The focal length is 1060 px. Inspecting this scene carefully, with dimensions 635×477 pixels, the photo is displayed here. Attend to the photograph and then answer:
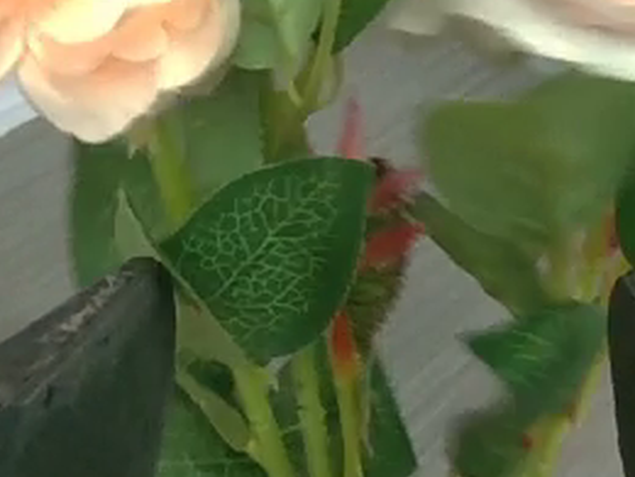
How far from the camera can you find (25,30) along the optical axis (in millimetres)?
114

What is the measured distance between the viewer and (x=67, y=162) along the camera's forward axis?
606mm

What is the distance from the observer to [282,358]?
0.474 ft

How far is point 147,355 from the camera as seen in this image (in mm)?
137

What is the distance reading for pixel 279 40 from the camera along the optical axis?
122 millimetres

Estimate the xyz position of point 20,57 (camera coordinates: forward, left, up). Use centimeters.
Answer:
(11.5, 3.2, 2.0)

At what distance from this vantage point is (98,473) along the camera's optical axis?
0.115 meters

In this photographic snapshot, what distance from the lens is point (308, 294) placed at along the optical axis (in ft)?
0.434

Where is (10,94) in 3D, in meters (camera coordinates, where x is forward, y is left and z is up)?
(0.631, 0.178, 0.085)

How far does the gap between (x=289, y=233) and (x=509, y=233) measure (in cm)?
3.6

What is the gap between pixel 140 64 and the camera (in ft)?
0.385

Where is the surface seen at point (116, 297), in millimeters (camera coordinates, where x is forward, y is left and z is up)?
(129, 24, -7)

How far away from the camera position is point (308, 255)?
0.131 m

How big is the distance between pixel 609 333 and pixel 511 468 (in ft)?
0.134
